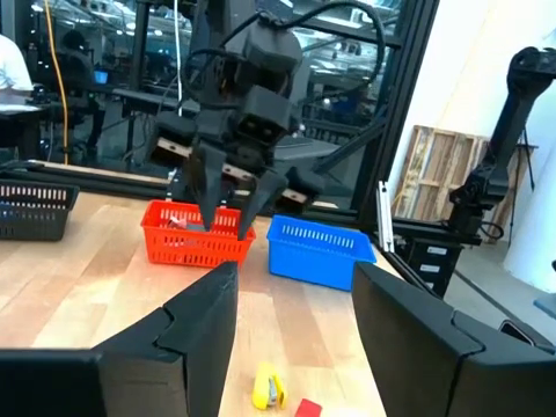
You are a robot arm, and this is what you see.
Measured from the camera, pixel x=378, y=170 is 782 millimetres away.
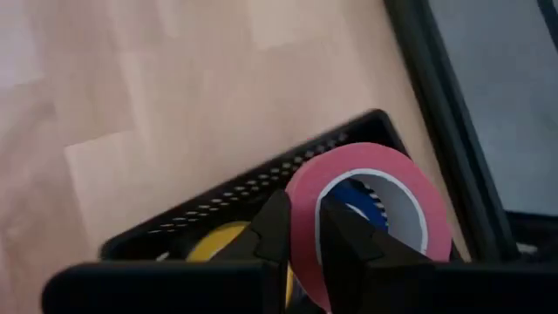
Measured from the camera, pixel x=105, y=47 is 187 millimetres away.
